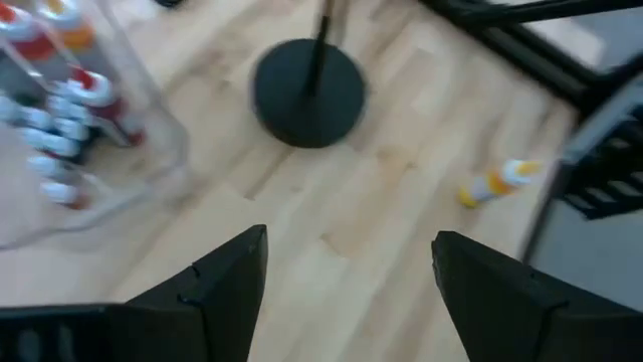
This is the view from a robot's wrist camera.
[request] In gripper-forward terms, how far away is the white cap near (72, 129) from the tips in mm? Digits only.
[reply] 233
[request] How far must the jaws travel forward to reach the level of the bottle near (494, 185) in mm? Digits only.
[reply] 255
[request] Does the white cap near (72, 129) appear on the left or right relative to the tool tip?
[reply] left
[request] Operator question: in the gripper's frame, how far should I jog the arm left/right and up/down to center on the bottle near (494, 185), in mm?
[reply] 186 right and 74 down
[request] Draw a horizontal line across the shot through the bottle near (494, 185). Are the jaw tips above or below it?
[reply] below
